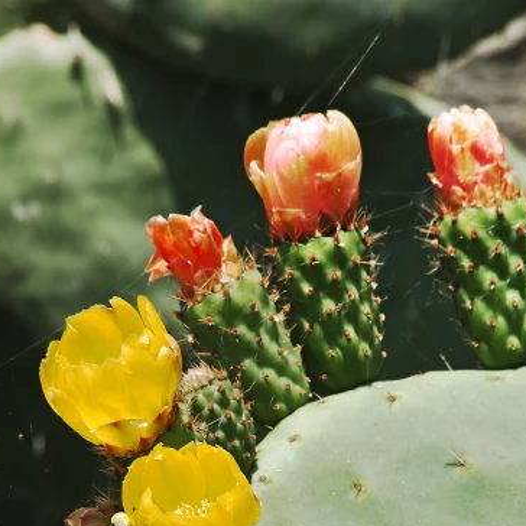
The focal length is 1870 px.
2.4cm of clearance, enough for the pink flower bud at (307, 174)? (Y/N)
N

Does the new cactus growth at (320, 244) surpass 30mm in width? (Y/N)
Y

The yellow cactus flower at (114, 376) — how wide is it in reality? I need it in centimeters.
5.9cm

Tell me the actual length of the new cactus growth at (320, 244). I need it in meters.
0.115m

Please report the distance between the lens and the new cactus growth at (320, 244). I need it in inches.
30.9in

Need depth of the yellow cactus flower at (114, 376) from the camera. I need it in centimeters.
70.2cm

